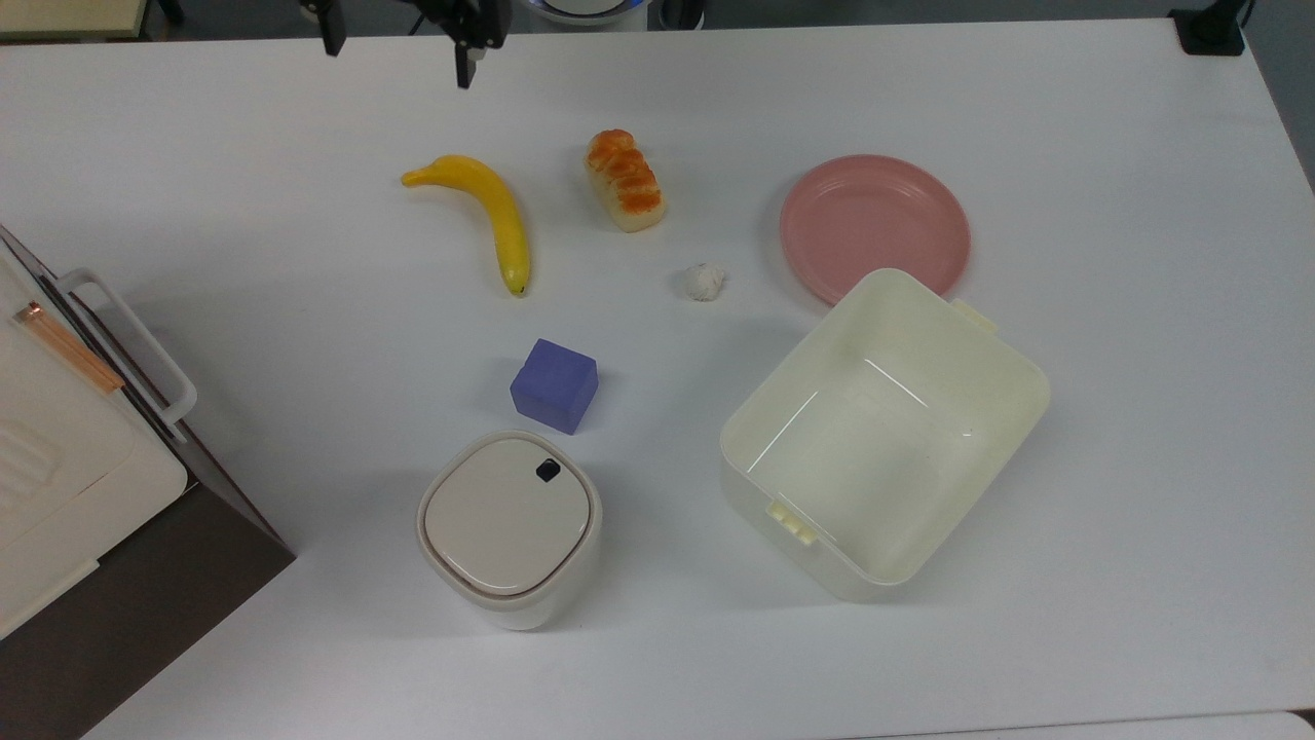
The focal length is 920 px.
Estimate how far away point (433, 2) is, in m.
0.568
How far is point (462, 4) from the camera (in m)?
0.596
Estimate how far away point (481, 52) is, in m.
0.621
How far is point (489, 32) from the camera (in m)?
0.585
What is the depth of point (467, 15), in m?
0.602
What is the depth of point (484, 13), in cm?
57.3
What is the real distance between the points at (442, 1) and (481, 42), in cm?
3.4
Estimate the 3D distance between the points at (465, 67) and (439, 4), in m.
0.052
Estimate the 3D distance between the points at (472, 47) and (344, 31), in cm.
10.6
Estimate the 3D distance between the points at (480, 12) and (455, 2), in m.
0.025
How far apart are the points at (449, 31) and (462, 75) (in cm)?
3.9
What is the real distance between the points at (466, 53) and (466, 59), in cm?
0.4
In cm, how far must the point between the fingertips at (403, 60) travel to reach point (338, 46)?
4.4
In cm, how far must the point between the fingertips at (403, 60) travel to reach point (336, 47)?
4.4
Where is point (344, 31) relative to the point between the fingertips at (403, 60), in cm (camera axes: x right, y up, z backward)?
-4.0, 1.9, 0.3
